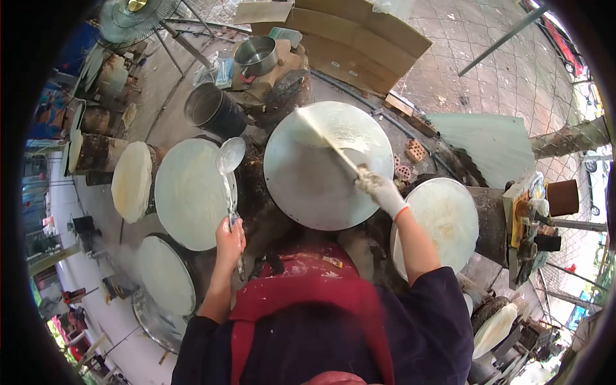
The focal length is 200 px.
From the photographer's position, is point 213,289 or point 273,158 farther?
point 273,158

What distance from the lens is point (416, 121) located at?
125.4 cm

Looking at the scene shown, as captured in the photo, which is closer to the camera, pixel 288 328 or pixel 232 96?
pixel 288 328

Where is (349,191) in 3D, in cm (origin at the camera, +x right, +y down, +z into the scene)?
(7.8, -3.7, 55.5)

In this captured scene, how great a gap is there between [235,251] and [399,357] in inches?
13.95

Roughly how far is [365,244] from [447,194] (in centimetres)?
84.6

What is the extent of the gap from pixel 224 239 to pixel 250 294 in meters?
0.138

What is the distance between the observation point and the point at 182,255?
0.602 m

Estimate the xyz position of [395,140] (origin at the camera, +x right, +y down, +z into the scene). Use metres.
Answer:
(0.519, -0.458, 1.275)

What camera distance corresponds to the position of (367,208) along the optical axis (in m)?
0.568

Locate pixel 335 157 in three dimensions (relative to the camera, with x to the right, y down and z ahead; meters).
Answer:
(0.038, -0.131, 0.539)

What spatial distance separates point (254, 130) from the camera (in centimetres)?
127.9

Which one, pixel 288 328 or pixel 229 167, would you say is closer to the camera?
pixel 288 328

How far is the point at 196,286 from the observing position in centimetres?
60.0

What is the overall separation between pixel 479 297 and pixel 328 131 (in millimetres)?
1185

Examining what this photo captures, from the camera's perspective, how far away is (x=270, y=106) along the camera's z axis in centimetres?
63.6

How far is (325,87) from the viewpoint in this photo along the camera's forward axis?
1227 mm

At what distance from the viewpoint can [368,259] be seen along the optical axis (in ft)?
4.426

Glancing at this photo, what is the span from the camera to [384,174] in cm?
57.2

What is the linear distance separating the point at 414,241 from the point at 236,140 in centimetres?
46.8

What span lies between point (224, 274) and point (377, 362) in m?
0.341

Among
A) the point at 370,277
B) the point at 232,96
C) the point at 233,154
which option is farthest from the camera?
the point at 370,277

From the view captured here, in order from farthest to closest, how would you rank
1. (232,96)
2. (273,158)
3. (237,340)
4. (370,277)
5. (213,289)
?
(370,277), (232,96), (273,158), (213,289), (237,340)
